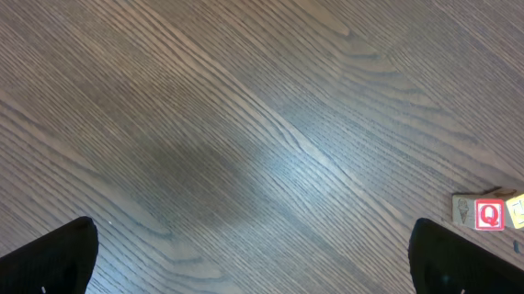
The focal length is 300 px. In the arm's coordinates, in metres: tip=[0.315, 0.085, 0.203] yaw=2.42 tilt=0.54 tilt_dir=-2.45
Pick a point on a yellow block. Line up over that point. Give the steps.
Yellow block: pixel (522, 208)
Where the gripper would land: (229, 179)
Gap right in the image: about 0.290 m
Gap up in the image: about -0.026 m
Image right, in the arm's axes = (cos(yaw), sin(yaw)) = (cos(2.42), sin(2.42)) = (-0.751, 0.661)
Image up, in the arm's axes = (-sin(yaw), cos(yaw)) = (-0.661, -0.751)
Move = gap right * image right + gap up * image up = 0.290 * (-0.751, 0.661) + (-0.026) * (-0.661, -0.751) = (-0.201, 0.211) m
New position = tip + move = (0.315, 0.085) + (-0.201, 0.211) = (0.114, 0.296) m
Distance to move = sqrt((-0.201)^2 + 0.211^2) = 0.291 m
Already lined up (within 0.02 m)? 0.291 >= 0.02, so no
